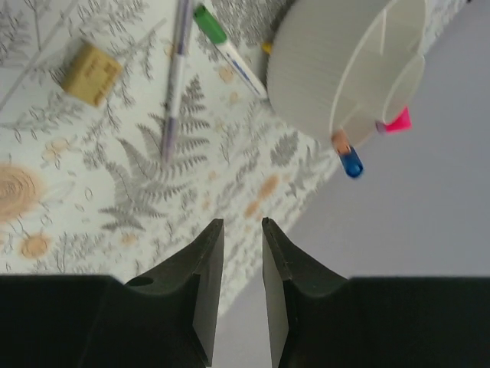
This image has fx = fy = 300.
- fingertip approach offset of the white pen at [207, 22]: 16 cm
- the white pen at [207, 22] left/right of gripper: left
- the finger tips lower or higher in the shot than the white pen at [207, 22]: lower
